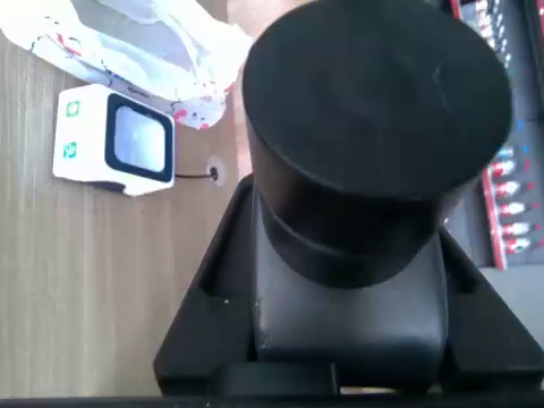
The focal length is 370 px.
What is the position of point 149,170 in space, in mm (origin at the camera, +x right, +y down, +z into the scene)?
(-132, -36, 406)

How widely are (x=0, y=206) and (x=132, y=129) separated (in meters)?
0.137

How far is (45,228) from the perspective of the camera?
0.358 meters

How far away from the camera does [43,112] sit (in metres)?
0.373

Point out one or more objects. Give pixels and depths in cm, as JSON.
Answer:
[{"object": "scanner", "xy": [118, 143], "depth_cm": 37.8}]

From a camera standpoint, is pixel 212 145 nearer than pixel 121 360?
No

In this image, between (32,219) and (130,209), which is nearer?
(32,219)

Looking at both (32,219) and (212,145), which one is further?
(212,145)

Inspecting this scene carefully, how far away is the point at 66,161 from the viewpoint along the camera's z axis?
0.372 meters

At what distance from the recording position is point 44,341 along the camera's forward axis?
0.342 m

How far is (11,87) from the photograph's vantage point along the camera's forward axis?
0.351m

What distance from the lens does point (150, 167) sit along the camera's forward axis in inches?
16.05

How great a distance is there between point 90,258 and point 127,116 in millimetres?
155

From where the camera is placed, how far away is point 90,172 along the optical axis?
1.214ft

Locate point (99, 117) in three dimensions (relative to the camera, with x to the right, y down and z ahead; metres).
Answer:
(-0.171, -0.087, 0.373)

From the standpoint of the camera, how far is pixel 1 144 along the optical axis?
13.24 inches

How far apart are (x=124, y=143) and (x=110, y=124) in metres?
0.022

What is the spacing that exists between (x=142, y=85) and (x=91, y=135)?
9.1 cm
